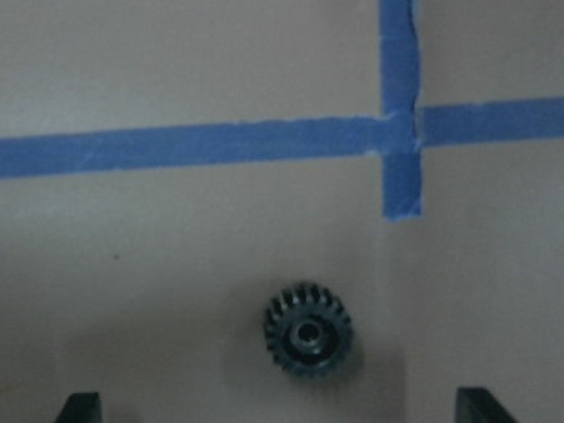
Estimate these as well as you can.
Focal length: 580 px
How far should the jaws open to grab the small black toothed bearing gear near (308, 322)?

approximately 2.2 cm

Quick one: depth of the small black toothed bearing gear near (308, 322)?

approximately 14.4 cm

